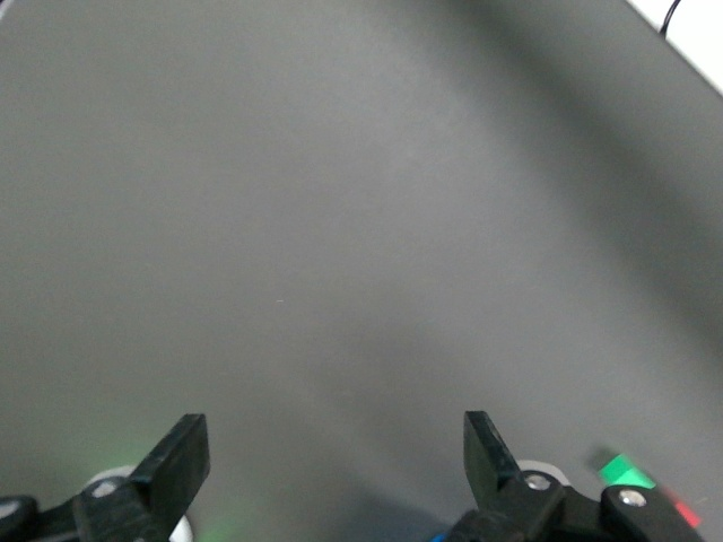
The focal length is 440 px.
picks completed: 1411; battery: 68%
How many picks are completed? 1411 picks are completed.
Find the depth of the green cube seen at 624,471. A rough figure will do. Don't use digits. Five hundred seventy-two millimetres.
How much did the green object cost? The photo can't show what it cost.
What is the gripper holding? Nothing between its fingers
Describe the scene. Two black gripper fingers reach in from the bottom edge over a smooth, mostly empty grey surface. Small bits of green, red and blue show near the finger on the right. A bright white area with a dark cable is visible in the top right corner.
